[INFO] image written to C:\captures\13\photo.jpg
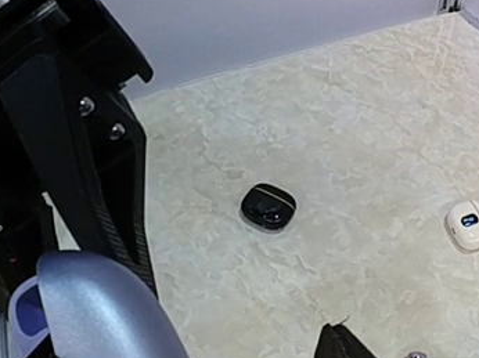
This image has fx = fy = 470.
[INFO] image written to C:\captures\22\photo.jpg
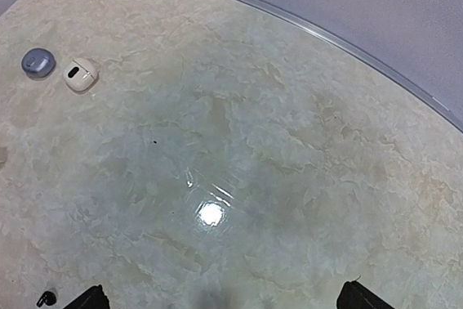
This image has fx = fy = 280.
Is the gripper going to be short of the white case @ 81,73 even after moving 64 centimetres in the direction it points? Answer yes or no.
no
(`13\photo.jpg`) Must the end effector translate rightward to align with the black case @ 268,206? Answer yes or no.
yes
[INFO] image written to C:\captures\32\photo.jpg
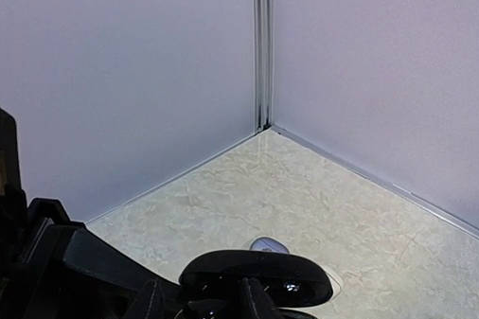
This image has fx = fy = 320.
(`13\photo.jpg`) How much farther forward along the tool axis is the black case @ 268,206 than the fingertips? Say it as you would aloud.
thirty-two centimetres
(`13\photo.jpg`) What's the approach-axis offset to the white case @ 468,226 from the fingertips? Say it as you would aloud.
twenty-five centimetres
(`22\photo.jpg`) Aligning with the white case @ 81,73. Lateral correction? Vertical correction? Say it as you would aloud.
left: nineteen centimetres; up: five centimetres
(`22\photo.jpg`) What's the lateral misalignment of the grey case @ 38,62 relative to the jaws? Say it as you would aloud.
left: twenty-eight centimetres
